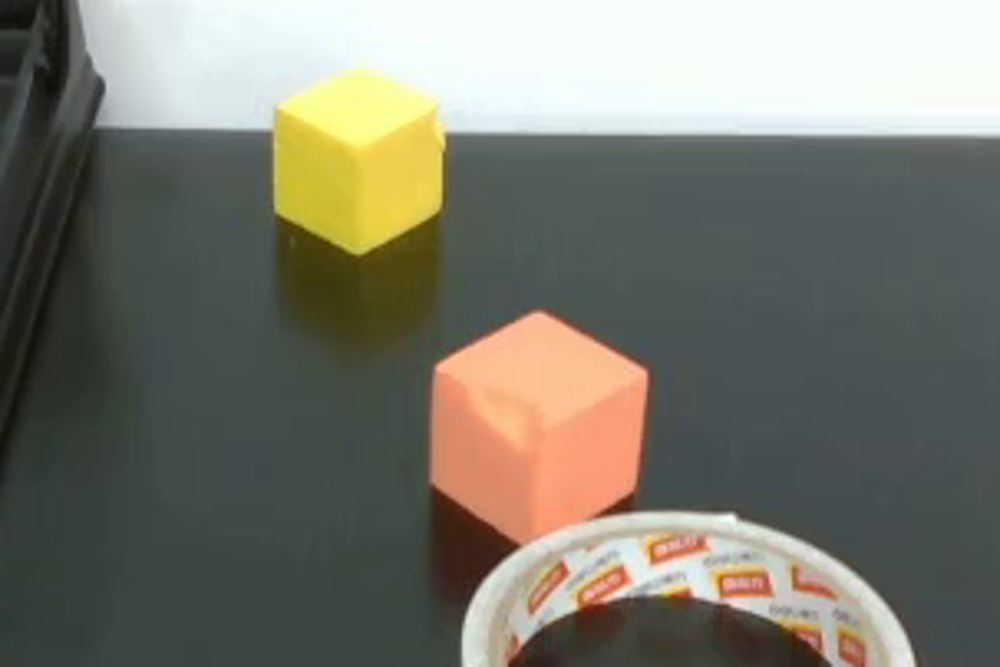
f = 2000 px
1. If you cut out the yellow cube at (358, 156) and the orange cube at (542, 421) and pasted them in a row reversing their left-to-right order, which would be leftmost, the orange cube at (542, 421) or the yellow cube at (358, 156)?
The orange cube
2. If this photo were printed on thin paper and viewed through the back against a light, would the orange cube at (542, 421) appear to the right or left of the yellow cube at (358, 156)?
Left
